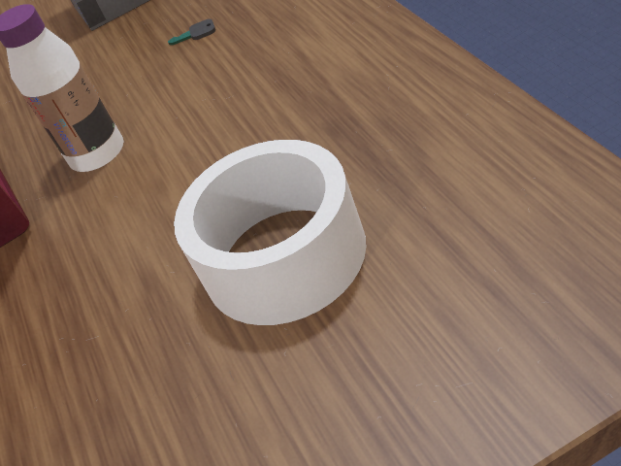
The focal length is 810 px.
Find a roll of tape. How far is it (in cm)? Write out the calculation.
Location: (285, 266)
Edges: (189, 261), (355, 205)
Apparent span = sqrt((355 - 189)^2 + (261 - 205)^2) = 175 px
Real span ≈ 9.3 cm
Distance from the camera = focal length * real span / apparent span = 810 * 9.3 / 175 = 43.0 cm
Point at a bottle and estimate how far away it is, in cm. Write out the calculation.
Location: (58, 90)
Edges: (7, 11), (105, 163)
Apparent span = sqrt((105 - 7)^2 + (163 - 11)^2) = 181 px
Real span ≈ 12.2 cm
Distance from the camera = focal length * real span / apparent span = 810 * 12.2 / 181 = 54.6 cm
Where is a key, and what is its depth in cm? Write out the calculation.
Location: (195, 32)
Edges: (169, 42), (213, 24)
Apparent span = sqrt((213 - 169)^2 + (42 - 24)^2) = 48 px
Real span ≈ 4.0 cm
Distance from the camera = focal length * real span / apparent span = 810 * 4.0 / 48 = 67.5 cm
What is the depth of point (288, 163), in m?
0.468
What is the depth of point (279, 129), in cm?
55.9
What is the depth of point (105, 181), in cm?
57.5
